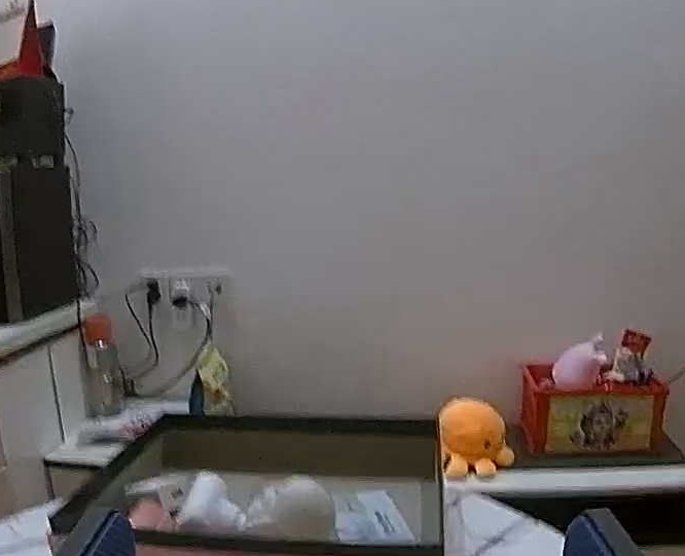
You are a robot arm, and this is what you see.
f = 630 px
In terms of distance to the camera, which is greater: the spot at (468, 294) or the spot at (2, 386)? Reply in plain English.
That would be the spot at (468, 294).

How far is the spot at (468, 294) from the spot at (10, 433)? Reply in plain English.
The distance is about 3.6 ft.

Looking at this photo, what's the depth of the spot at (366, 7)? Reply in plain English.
The spot at (366, 7) sits about 4.8 ft away.

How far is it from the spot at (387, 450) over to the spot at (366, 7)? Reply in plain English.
It's about 4.0 ft.

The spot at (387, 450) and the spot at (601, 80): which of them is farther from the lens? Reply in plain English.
The spot at (601, 80) is the farther one.

